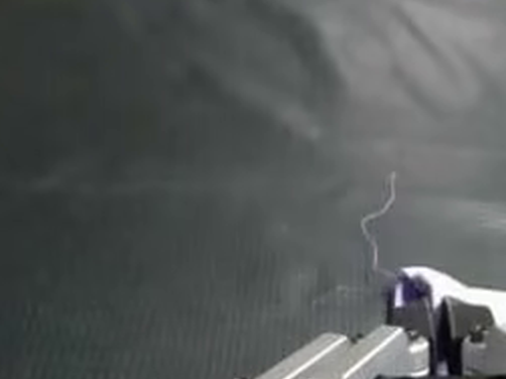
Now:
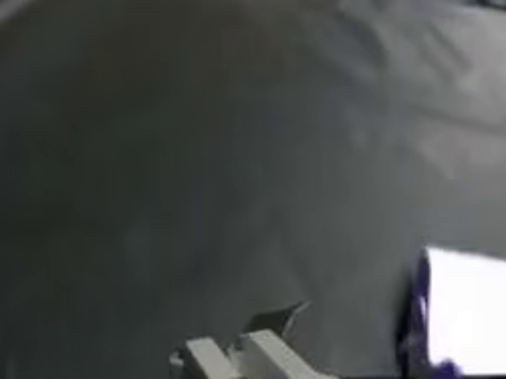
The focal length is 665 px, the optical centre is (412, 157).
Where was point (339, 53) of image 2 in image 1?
[257, 75]
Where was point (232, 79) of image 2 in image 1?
[53, 150]
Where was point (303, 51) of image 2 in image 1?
[193, 75]
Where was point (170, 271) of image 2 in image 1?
out of view
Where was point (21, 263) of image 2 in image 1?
out of view
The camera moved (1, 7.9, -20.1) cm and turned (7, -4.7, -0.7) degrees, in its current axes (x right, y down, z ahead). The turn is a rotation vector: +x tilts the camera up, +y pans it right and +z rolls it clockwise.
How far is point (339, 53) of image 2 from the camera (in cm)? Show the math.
In image 1: (257, 75)
Lens distortion: small
Corrected for the turn = (257, 75) rotated by (-7, 4.7, 0.7) degrees = (315, 156)
Disparity in y = 156 - 53 = 103 px
Pixels from centre = 156 - 157 = -1 px
Depth = (focal length * move down - pixels from centre * move ahead) / disparity = (665 * 7.9 - (-1) * (-20.1)) / 103 = (5253.5 - 20.1) / 103 = 5233.4 / 103 = 50.8 cm
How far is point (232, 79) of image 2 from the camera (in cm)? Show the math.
In image 1: (53, 150)
Lens distortion: small
Corrected for the turn = (53, 150) rotated by (-7, 4.7, 0.7) degrees = (118, 226)
Disparity in y = 226 - 79 = 147 px
Pixels from centre = 226 - 157 = 69 px
Depth = (focal length * move down - pixels from centre * move ahead) / disparity = (665 * 7.9 - 69 * (-20.1)) / 147 = (5253.5 - (-1386.9)) / 147 = 6640.4 / 147 = 45.2 cm
